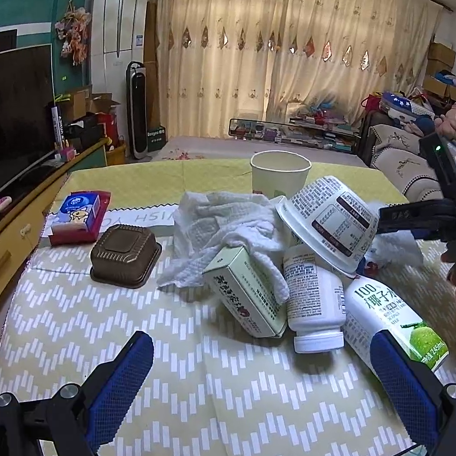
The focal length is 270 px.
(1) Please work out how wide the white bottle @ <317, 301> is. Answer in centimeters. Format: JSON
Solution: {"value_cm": 4.2}
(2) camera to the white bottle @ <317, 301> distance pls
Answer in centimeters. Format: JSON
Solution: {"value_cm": 19.1}
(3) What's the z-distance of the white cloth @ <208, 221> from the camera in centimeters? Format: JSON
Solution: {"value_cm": 26.4}
